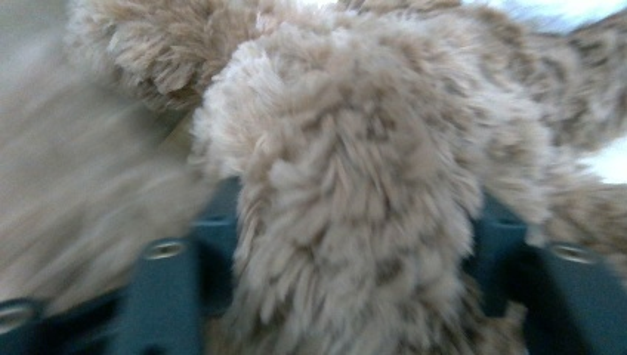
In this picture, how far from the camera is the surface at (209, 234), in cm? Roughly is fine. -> Approximately 7 cm.
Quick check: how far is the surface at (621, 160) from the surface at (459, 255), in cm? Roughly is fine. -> 15 cm
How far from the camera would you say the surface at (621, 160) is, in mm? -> Somewhere near 159 mm.
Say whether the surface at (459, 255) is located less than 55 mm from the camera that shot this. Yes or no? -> No.
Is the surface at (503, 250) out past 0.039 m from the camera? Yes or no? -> Yes.
